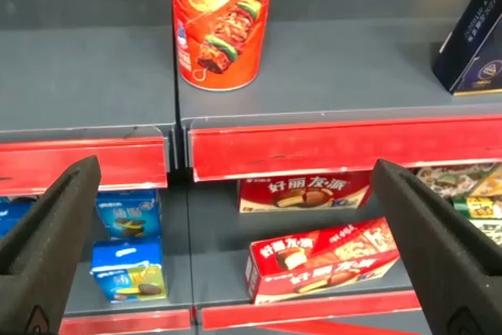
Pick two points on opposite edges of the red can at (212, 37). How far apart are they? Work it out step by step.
True span ≈ 6.9 cm
Endpoints: (176, 37), (264, 37)
Apparent span = 264 − 176 = 88 px
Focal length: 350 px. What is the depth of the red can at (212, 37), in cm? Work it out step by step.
Depth = focal length × true span ÷ apparent span = 350 × 6.9 ÷ 88 = 27.4 cm
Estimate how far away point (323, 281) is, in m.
0.591
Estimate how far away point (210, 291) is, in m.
0.628
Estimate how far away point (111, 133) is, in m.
0.270
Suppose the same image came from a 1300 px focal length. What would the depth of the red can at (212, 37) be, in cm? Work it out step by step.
Depth = focal length × true span ÷ apparent span = 1300 × 6.9 ÷ 88 = 101.9 cm
